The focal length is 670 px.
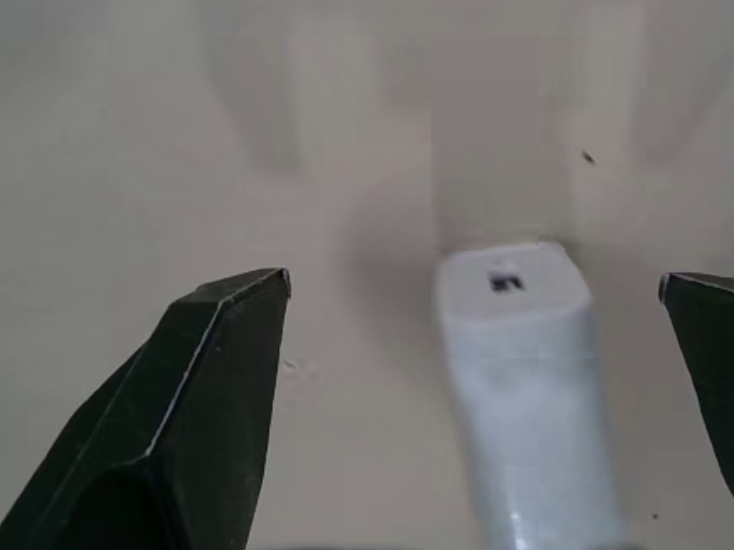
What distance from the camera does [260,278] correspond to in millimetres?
96

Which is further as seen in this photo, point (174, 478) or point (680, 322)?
point (680, 322)

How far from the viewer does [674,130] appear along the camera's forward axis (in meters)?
0.125

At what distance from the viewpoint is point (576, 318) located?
11.1 centimetres

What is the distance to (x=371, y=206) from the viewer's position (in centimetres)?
13.5

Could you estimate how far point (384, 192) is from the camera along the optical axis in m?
0.134

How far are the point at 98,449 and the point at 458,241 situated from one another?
8.7 cm

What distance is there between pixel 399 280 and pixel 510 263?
2.5cm

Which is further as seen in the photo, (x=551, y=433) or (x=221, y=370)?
(x=551, y=433)

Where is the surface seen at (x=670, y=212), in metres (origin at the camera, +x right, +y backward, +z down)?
(0.062, -0.131, -0.013)

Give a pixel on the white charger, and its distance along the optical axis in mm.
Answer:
(521, 409), 110 mm

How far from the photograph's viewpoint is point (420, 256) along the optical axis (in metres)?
0.138

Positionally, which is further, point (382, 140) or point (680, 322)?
point (382, 140)

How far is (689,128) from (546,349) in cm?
5.5

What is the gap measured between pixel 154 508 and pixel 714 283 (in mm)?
74

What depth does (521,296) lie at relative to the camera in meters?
0.115

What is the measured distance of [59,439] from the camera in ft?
0.219

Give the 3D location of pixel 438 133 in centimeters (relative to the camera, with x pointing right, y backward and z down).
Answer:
(1.4, -12.9, -2.8)
